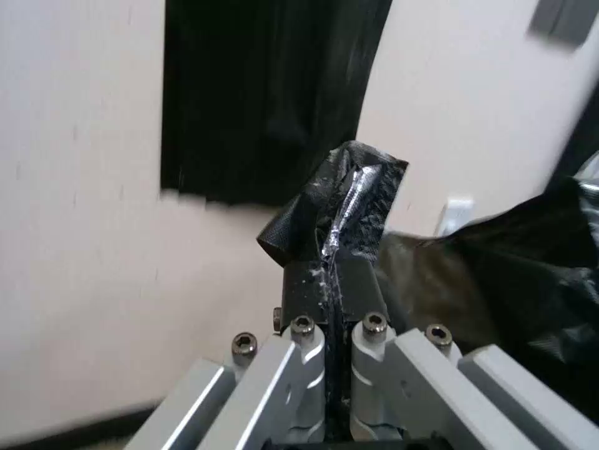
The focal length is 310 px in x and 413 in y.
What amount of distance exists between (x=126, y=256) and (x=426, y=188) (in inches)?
20.84

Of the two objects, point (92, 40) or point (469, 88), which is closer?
point (92, 40)

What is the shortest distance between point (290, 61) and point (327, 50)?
5.3 centimetres

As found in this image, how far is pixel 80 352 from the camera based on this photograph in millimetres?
494

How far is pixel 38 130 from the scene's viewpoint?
35.5 centimetres

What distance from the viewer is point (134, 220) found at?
440mm

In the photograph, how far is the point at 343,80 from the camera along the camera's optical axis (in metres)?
0.434

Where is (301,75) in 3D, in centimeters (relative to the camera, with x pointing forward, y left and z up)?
(40.5, -0.1, 15.4)

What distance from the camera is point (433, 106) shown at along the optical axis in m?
0.503

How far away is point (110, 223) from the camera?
0.429 m

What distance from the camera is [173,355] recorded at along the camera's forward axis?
571 millimetres

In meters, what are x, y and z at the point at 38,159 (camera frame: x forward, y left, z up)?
(0.366, 0.320, 0.065)

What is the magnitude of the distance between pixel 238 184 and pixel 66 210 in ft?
0.754

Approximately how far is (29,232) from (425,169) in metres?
0.617

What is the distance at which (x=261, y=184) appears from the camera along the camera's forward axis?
0.470m

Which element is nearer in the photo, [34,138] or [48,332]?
[34,138]

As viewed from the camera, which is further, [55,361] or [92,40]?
[55,361]

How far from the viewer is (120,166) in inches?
15.91

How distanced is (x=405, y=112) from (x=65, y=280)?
0.555 metres

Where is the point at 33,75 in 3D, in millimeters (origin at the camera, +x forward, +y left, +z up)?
(333, 297, 128)

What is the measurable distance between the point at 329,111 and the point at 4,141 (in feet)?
1.319
